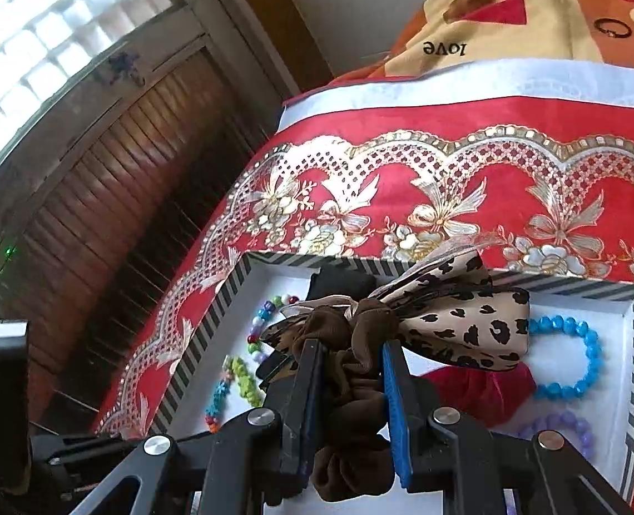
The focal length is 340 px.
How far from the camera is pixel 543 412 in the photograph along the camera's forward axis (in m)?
0.15

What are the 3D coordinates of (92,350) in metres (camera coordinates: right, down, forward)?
(-0.364, 0.145, 0.452)

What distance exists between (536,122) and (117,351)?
25.28 inches

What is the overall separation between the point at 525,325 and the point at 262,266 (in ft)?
0.83

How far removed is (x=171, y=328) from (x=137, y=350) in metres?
0.07

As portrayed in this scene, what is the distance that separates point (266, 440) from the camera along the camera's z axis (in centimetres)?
7.3

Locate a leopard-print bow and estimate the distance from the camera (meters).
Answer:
[459,323], 0.125 meters

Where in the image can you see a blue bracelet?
[574,358]

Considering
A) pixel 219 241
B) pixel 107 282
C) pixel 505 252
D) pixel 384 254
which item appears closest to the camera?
pixel 505 252

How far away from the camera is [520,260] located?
0.23 meters

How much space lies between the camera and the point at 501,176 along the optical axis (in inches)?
10.21

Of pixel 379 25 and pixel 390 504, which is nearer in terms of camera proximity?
pixel 390 504

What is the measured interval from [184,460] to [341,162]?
34.4 centimetres

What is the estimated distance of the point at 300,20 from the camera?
0.63 m

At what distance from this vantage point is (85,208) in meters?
0.43

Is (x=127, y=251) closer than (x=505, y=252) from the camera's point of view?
No

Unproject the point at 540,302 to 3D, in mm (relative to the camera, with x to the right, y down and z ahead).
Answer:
(148, 30, 192)

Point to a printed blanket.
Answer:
[563, 2]

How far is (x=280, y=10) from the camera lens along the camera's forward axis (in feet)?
1.96

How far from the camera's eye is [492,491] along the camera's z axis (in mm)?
48
